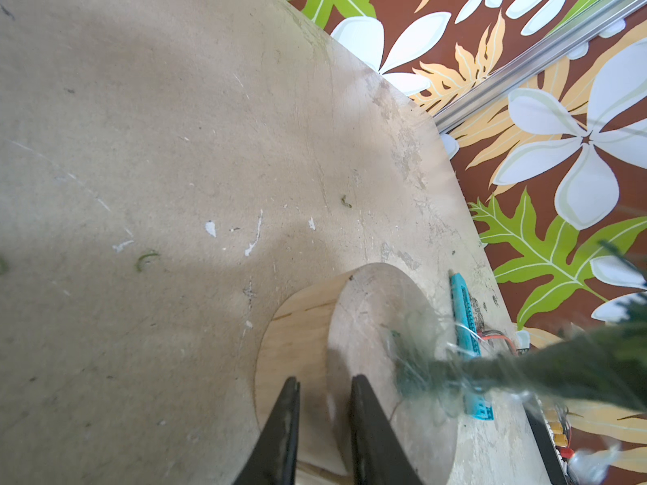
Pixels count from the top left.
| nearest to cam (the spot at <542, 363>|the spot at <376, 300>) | the spot at <542, 363> |
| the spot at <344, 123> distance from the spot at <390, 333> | 0.211 m |
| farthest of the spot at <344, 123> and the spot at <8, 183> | the spot at <344, 123> |
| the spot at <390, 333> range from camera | 0.123 m |
